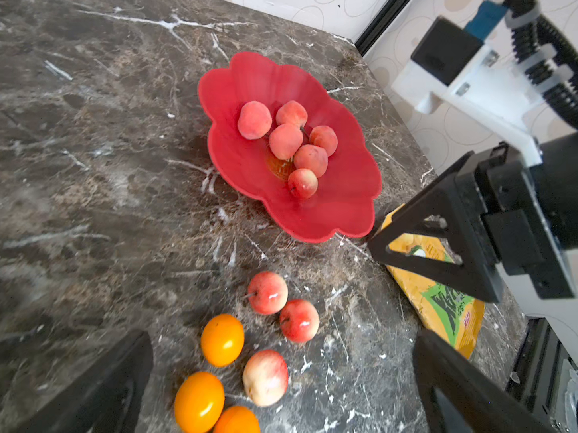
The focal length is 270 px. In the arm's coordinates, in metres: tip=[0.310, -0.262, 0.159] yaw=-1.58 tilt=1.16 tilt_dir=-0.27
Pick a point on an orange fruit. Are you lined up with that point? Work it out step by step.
Orange fruit: pixel (222, 339)
Going straight down, the gripper lands at: (181, 372)
Error right in the image ≈ 0.020 m
Error up in the image ≈ 0.019 m
Image right, in the arm's axes = (cos(yaw), sin(yaw)) = (cos(-1.58), sin(-1.58)) = (-0.009, -1.000)
Image up, in the arm's axes = (-sin(yaw), cos(yaw)) = (1.000, -0.009)
Move = error right × image right + error up × image up = 0.020 × (-0.009, -1.000) + 0.019 × (1.000, -0.009) = (0.019, -0.020) m
Target = tip + move = (0.310, -0.262) + (0.019, -0.020) = (0.329, -0.282) m
Distance to move = √(0.019² + (-0.020)²) = 0.028 m
Lined up (within 0.02 m)? 0.028 ≥ 0.02, so no
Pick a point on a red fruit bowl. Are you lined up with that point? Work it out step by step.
Red fruit bowl: pixel (339, 209)
Going straight down, the gripper lands at: (181, 372)
Error right in the image ≈ 0.156 m
Error up in the image ≈ 0.168 m
Image right, in the arm's axes = (cos(yaw), sin(yaw)) = (cos(-1.58), sin(-1.58)) = (-0.009, -1.000)
Image up, in the arm's axes = (-sin(yaw), cos(yaw)) = (1.000, -0.009)
Move = error right × image right + error up × image up = 0.156 × (-0.009, -1.000) + 0.168 × (1.000, -0.009) = (0.167, -0.158) m
Target = tip + move = (0.310, -0.262) + (0.167, -0.158) = (0.477, -0.420) m
Distance to move = √(0.167² + (-0.158)²) = 0.230 m
Lined up (within 0.02 m)? 0.230 ≥ 0.02, so no
